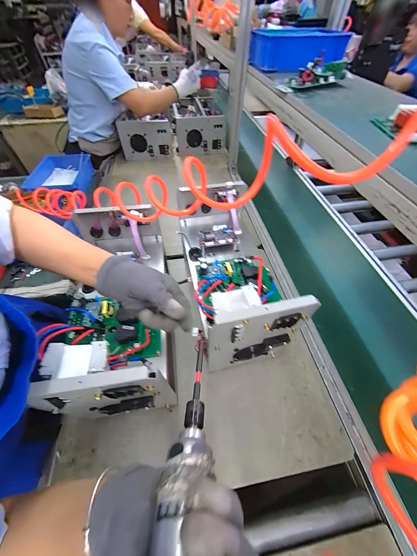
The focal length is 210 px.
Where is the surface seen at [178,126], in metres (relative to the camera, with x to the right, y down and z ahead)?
(-0.161, -0.805, 1.130)

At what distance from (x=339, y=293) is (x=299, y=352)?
0.302 m

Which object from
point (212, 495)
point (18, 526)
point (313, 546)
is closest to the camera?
point (212, 495)

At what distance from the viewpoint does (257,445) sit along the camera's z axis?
0.441 metres

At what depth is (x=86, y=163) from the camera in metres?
1.043

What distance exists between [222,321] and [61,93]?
7.104ft

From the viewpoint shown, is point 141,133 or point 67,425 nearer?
point 67,425

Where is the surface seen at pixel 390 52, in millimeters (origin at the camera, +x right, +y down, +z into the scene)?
(864, -1069, 1011)

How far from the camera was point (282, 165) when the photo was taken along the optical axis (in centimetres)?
115.5

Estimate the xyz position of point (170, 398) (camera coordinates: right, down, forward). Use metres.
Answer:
(-0.078, 0.245, 0.434)

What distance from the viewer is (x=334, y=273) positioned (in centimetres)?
76.2

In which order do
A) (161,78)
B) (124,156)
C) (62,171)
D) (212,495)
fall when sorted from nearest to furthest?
(212,495) → (62,171) → (124,156) → (161,78)

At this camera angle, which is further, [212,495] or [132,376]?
[132,376]

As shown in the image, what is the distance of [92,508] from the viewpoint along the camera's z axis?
0.593ft

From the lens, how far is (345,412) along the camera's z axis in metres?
0.487

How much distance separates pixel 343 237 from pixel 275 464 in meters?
0.758

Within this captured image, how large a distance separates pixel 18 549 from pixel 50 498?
3.5cm

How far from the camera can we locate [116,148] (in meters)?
1.160

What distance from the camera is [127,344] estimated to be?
36.8 cm

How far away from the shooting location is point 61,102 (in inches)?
61.39

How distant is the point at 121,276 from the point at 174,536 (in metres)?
0.240

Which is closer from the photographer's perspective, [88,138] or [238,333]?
[238,333]

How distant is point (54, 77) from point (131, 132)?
1.110 meters
